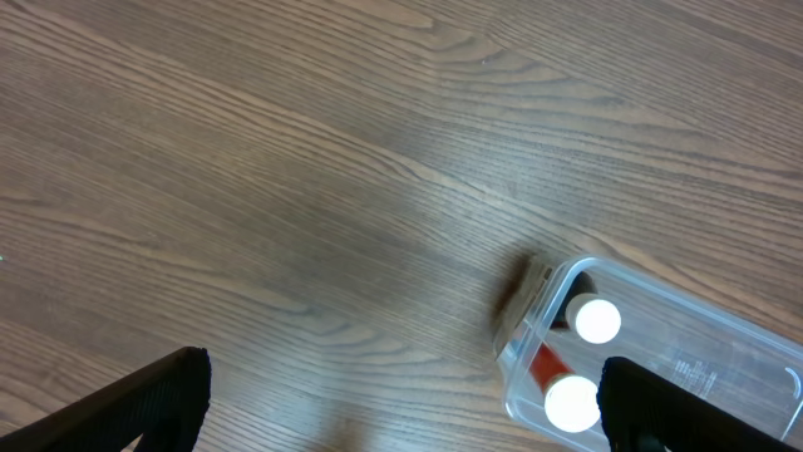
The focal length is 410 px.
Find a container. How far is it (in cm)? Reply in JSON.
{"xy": [715, 353], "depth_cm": 38.4}
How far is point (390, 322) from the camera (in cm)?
38.1
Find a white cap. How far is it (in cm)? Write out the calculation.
Pixel: (592, 313)
Opposite edges: (582, 337), (603, 300)
Span in pixels = √((603 - 582)² + (337 - 300)²) = 43 px
Physical span ≈ 2.8 cm
Distance from the camera = focal length · physical span / span in pixels = 410 · 2.8 / 43 = 26.7 cm
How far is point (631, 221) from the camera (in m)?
0.374
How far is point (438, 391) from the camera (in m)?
0.386
